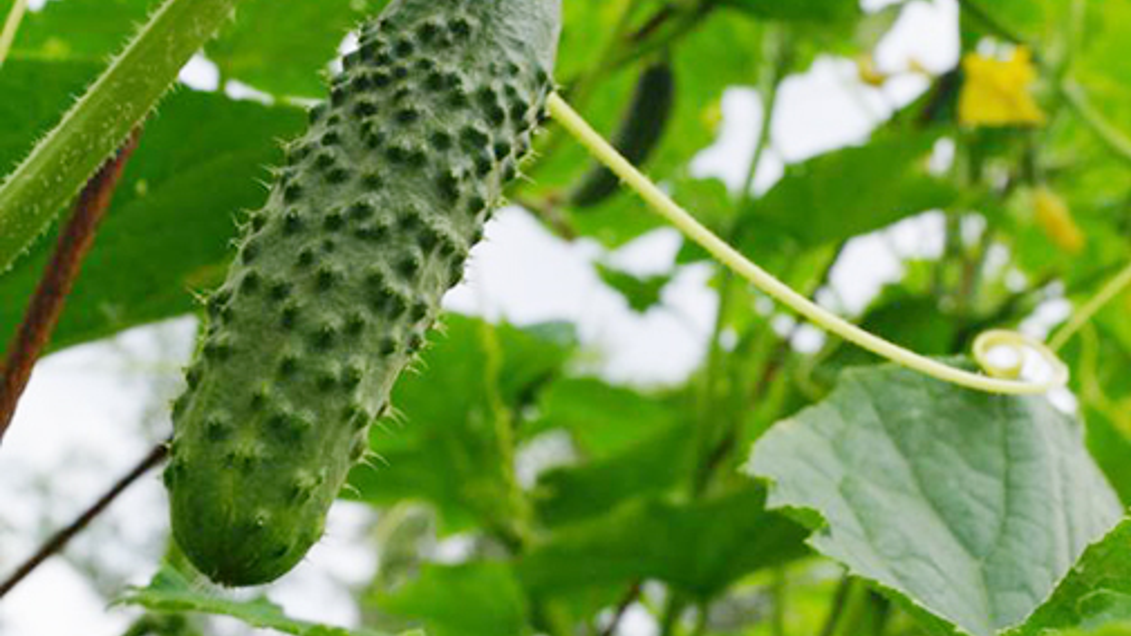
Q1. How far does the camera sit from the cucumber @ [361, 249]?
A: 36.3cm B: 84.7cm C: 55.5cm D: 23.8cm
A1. A

